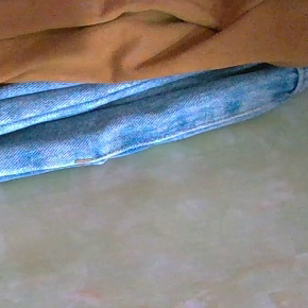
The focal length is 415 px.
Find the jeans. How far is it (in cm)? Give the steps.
Position in the image: (38, 136)
Edge pixels: (87, 84), (102, 163)
Size in pixels = √((102 − 87)² + (163 − 84)²) = 80 px
Physical size ≈ 4.1 cm
Depth = focal length × physical size ÷ size in pixels = 415 × 4.1 ÷ 80 = 21.3 cm
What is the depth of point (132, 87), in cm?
21.8
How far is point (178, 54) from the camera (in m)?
0.20
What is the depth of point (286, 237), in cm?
19.2
